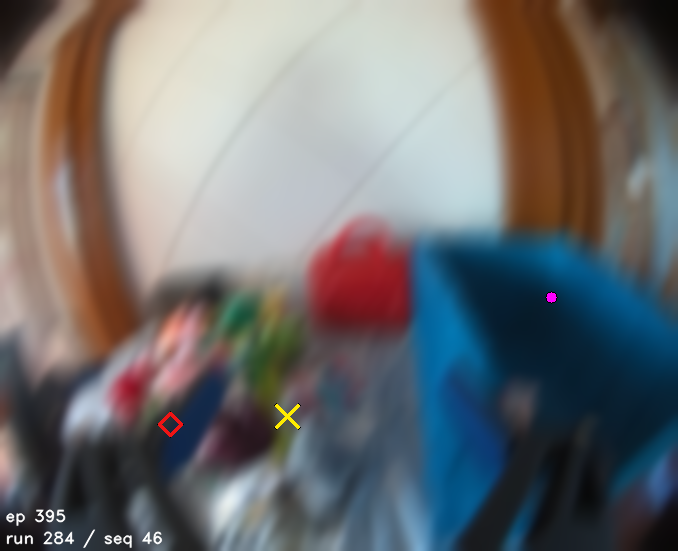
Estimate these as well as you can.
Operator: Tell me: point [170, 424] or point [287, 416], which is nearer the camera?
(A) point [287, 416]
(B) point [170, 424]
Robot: B
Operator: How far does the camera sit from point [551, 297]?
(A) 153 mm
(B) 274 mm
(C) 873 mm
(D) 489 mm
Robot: D
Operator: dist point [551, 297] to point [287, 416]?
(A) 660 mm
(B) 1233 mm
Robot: A
